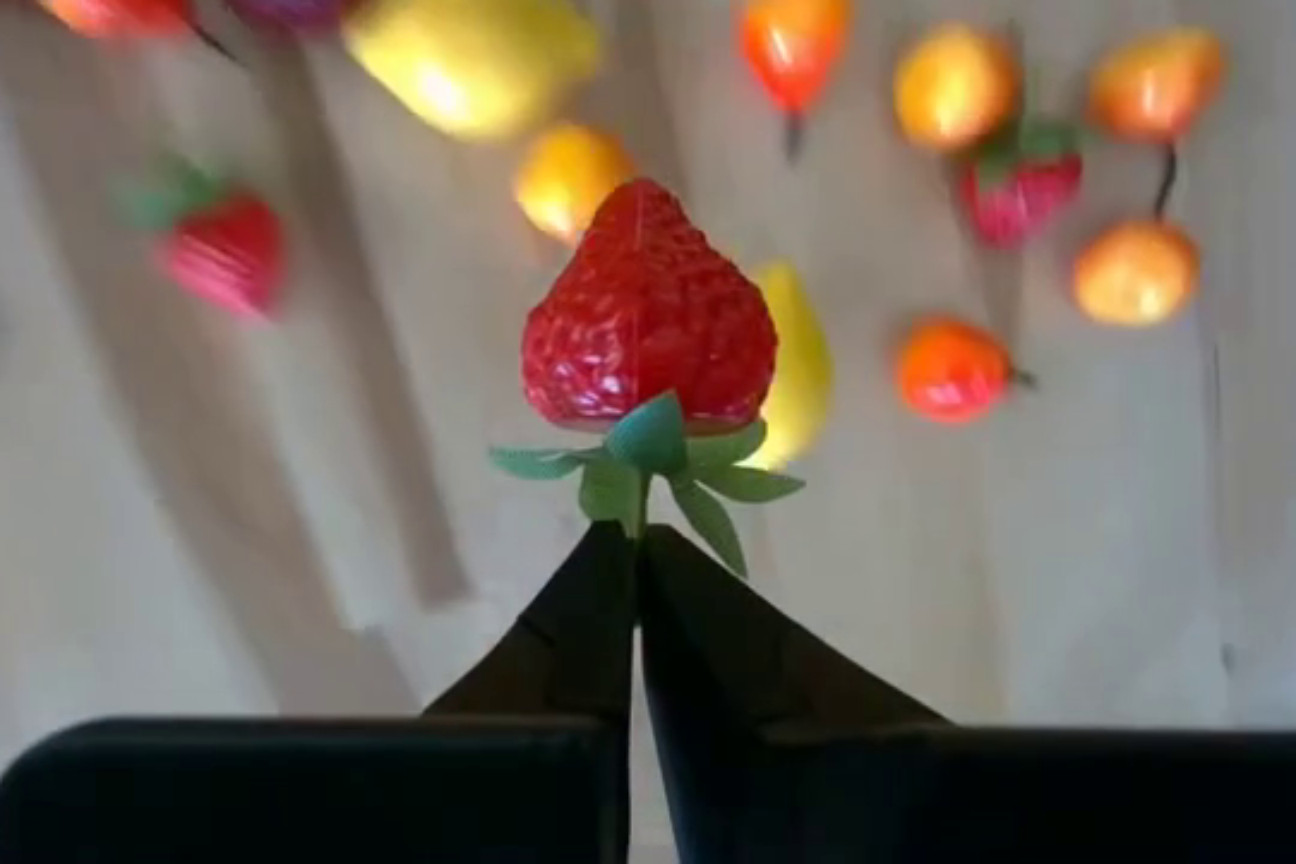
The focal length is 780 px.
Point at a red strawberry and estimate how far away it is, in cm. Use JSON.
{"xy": [649, 325], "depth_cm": 9.1}
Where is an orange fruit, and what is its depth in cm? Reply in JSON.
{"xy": [1141, 262], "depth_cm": 23.2}
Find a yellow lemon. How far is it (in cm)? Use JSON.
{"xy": [478, 61], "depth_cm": 19.3}
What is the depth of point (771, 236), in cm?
24.4
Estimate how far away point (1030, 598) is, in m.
0.280
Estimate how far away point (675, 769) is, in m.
0.082
